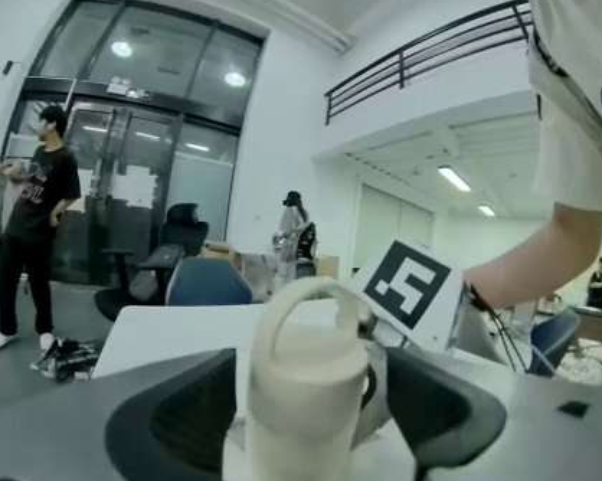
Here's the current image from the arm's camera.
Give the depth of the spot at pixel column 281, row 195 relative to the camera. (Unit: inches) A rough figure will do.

134 in.

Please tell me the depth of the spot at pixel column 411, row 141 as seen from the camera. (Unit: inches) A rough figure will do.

113 in.

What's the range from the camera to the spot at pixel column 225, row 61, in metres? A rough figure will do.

2.96 m.

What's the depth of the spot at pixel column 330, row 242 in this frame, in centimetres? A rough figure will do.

394 cm.

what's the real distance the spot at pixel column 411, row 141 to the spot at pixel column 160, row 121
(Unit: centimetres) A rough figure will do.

369 cm.

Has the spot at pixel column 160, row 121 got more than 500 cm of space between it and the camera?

No.

